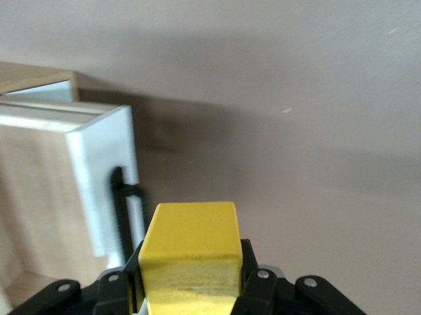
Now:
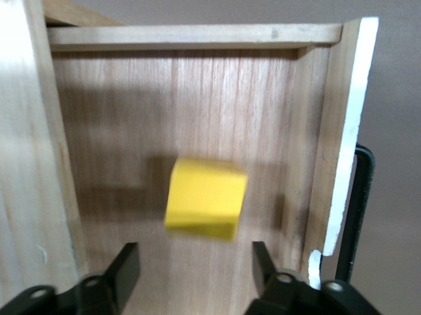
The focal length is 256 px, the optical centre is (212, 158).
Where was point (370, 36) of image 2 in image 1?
[76, 141]
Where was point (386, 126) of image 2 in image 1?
[250, 158]
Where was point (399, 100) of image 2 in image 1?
[258, 138]
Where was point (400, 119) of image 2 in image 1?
[261, 154]
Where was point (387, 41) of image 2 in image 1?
[243, 89]
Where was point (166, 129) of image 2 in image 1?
[39, 155]
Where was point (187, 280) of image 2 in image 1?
[73, 249]
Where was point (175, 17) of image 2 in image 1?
[83, 55]
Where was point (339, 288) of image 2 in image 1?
on the gripper
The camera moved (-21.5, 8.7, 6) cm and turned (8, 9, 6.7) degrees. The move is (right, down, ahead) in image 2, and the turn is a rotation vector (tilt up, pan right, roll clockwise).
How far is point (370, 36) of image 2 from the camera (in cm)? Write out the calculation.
Same point in image 1: (76, 141)
Lens distortion: small
Without the rotation = (76, 141) rotated by (-8, -9, -6.7) degrees = (19, 197)
Parallax in x = 19 - 370 = -351 px
Pixels from centre = 19 - 212 = -193 px
Depth = (focal length · move right - pixels from centre · move ahead) / parallax = (256 · (-21.5) - (-193) · 6) / (-351) = (-5504 - (-1158)) / (-351) = -4346 / (-351) = 12.4 cm
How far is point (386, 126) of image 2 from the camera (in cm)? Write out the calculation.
Same point in image 1: (250, 158)
Lens distortion: small
Without the rotation = (250, 158) rotated by (-8, -9, -6.7) degrees = (212, 192)
Parallax in x = 212 - 386 = -174 px
Pixels from centre = 212 - 212 = 0 px
Depth = (focal length · move right - pixels from centre · move ahead) / parallax = (256 · (-21.5) - 0 · 6) / (-174) = (-5504 - 0) / (-174) = -5504 / (-174) = 31.6 cm
